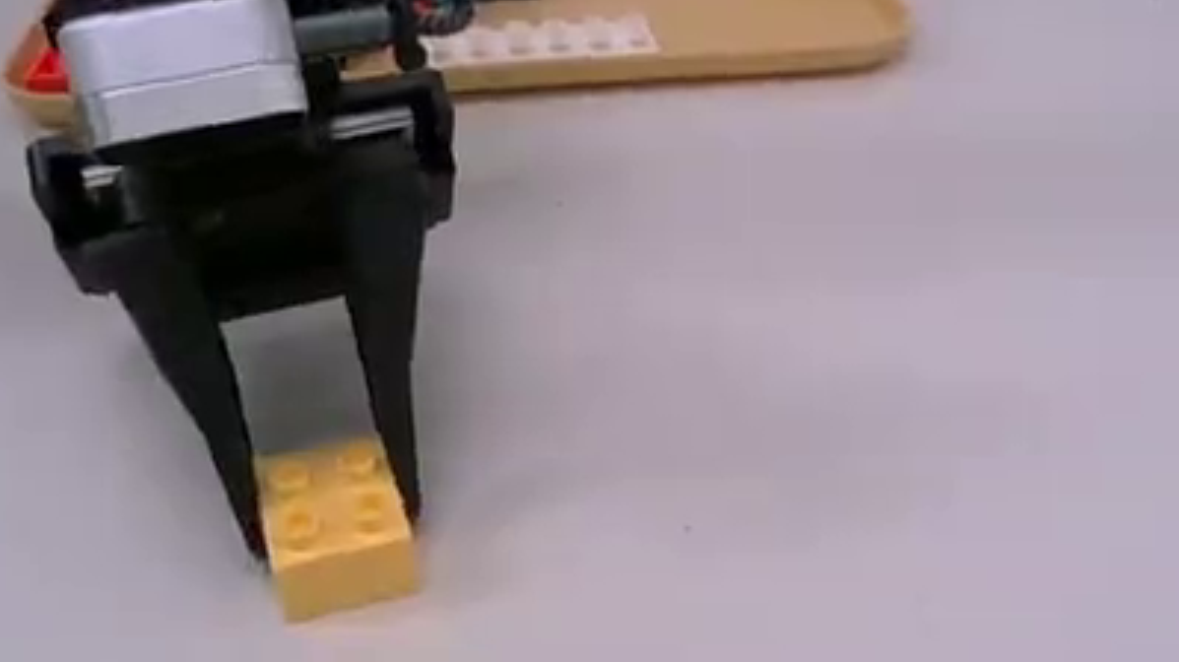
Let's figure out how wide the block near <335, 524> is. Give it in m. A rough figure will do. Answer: Probably around 0.03 m.
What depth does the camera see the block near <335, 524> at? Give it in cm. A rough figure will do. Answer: Around 26 cm.
